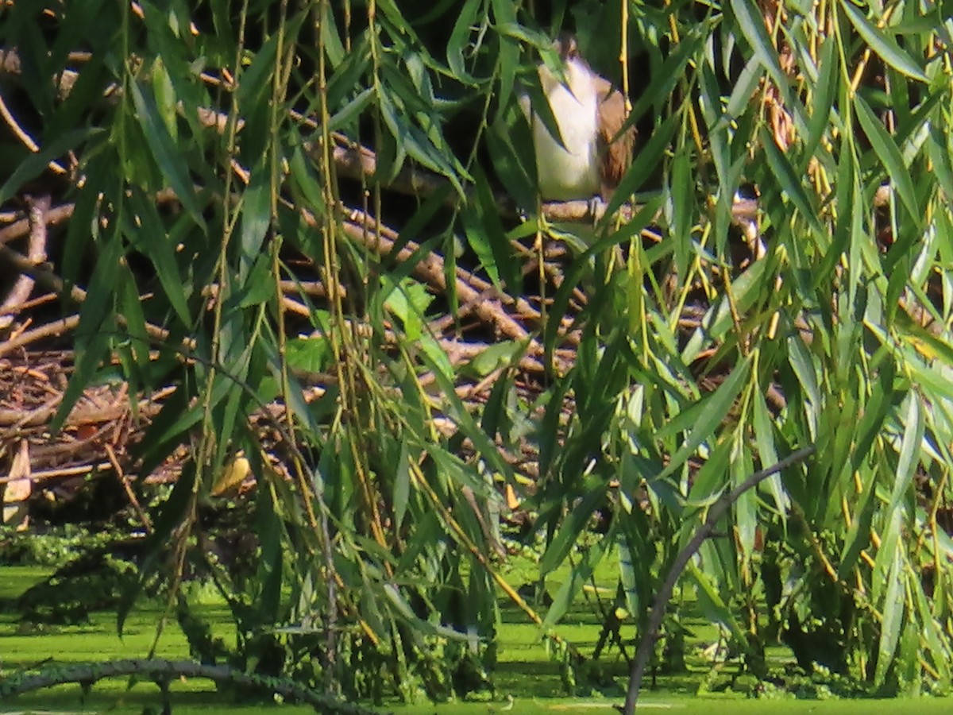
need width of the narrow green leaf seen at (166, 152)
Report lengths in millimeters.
18 millimeters
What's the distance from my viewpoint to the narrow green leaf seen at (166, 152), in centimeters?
169.6 centimeters
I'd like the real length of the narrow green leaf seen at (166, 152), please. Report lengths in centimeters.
11.0 centimeters
